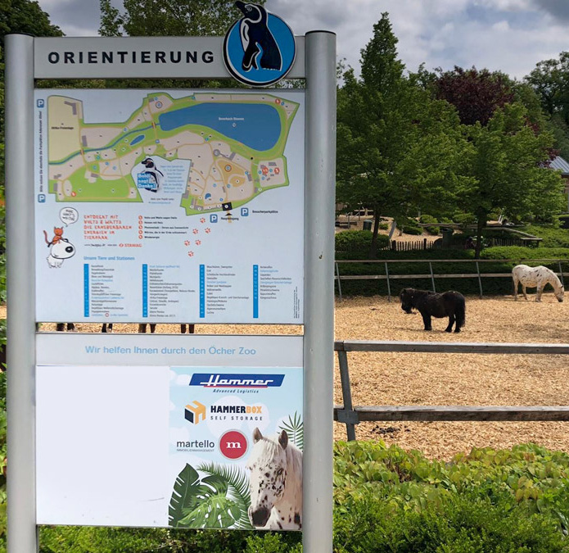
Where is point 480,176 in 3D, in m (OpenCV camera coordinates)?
(7.23, -3.69, 24.44)

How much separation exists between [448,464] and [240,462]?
2317 mm

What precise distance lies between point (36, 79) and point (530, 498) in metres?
3.34

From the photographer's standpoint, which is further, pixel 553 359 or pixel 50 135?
pixel 553 359

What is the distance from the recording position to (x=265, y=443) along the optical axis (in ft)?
9.08

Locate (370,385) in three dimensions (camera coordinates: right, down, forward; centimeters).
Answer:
(123, 155, 944)

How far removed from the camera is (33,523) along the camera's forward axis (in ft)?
9.23

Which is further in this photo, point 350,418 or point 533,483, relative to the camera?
point 350,418

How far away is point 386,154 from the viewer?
2120cm

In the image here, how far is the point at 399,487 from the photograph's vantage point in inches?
153

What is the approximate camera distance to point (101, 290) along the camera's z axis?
8.98 feet

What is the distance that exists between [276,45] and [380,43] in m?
20.5

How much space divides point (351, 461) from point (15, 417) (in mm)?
2386

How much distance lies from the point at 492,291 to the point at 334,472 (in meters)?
18.8

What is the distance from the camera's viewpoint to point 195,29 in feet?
66.8

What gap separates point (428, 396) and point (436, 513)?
18.6 ft

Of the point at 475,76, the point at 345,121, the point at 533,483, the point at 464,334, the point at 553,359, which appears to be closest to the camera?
the point at 533,483

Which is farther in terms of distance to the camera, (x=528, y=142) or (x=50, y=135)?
(x=528, y=142)

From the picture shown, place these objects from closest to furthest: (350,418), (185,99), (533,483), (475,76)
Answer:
(185,99) → (533,483) → (350,418) → (475,76)

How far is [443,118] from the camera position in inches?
1092

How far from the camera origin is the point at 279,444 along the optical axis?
278cm

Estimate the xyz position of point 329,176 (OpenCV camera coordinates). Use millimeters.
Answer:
(182, -405, 2682)

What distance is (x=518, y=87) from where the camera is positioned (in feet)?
197
